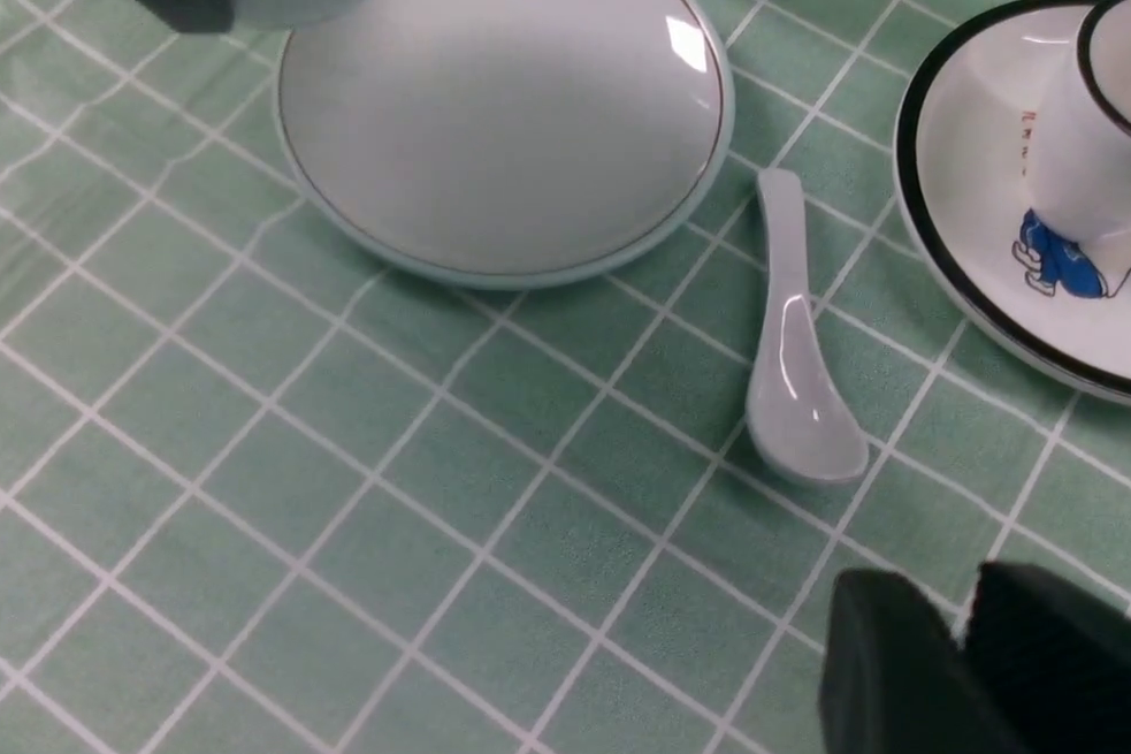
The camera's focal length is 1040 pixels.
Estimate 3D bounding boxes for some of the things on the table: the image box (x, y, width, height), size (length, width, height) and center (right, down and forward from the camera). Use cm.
white spoon: [747, 169, 122, 316], [13.1, 3.6, 2.1], [8.1, -2.0, 38.9] cm

